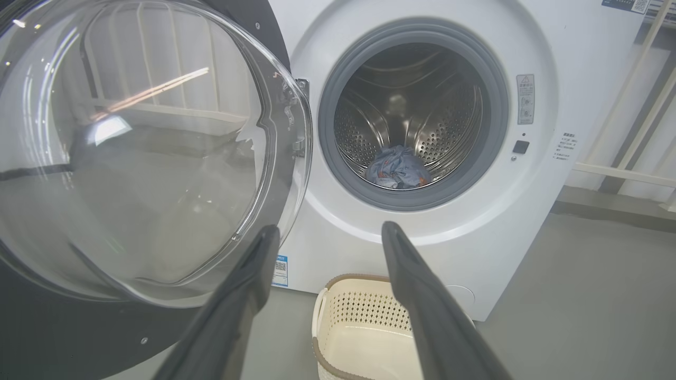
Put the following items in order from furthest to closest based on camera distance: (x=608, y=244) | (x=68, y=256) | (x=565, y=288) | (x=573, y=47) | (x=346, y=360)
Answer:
(x=608, y=244) > (x=565, y=288) > (x=346, y=360) > (x=573, y=47) > (x=68, y=256)

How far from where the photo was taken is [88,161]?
17.9cm

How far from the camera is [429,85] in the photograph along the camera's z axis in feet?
2.234

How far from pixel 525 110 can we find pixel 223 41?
17.30 inches

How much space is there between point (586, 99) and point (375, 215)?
39.0 centimetres

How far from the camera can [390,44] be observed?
390 mm

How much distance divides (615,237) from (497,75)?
1188 millimetres

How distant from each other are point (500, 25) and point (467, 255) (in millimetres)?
408

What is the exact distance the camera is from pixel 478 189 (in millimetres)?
477

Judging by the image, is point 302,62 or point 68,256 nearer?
point 68,256

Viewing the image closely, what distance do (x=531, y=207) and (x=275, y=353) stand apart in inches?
22.43

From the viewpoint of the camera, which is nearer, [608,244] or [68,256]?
[68,256]

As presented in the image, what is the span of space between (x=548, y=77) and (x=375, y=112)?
43.5 centimetres

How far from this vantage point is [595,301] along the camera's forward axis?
2.284ft

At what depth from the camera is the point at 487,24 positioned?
14.02 inches

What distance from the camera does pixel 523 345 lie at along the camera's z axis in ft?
1.853

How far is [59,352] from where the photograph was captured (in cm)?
18.4

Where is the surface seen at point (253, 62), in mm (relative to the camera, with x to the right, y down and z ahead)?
(-86, -126, 261)

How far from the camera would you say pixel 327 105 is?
44.5 cm

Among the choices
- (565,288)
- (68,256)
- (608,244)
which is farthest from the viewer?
(608,244)

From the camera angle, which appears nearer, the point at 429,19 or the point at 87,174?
the point at 87,174

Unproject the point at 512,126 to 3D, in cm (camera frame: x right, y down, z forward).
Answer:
(28.8, -9.6, 41.8)

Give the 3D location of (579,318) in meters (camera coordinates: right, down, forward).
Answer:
(0.631, 0.350, 0.640)
